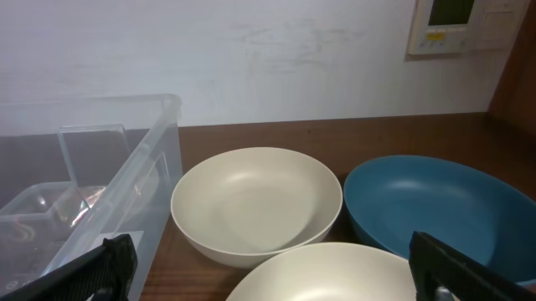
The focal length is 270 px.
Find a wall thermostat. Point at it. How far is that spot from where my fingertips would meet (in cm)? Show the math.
Where the fingertips would meet: pixel (265, 249), depth: about 9.5 cm
Wall thermostat: pixel (458, 25), depth: about 53.2 cm
Forward = object depth - fingertip depth = 53.2 - 9.5 = 43.7 cm
Right of the fingertips: about 38.2 cm
Down from the fingertips: about -28.0 cm
Total distance = sqrt(forward^2 + right^2 + down^2) = sqrt(43.7^2 + 38.2^2 + (-28.0)^2) = 64.4 cm
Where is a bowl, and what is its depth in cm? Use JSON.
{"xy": [257, 197], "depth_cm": 38.9}
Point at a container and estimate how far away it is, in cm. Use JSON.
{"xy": [92, 168], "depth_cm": 41.8}
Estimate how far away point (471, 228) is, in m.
0.33
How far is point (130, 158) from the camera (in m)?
0.25
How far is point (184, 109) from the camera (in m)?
0.60
